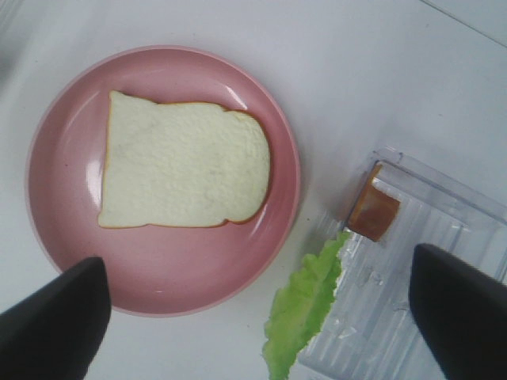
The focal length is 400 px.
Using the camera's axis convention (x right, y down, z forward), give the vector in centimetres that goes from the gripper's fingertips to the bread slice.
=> (-5.2, -4.1, 18.8)
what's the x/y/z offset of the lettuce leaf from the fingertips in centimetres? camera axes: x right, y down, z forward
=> (3.3, 5.7, 15.3)
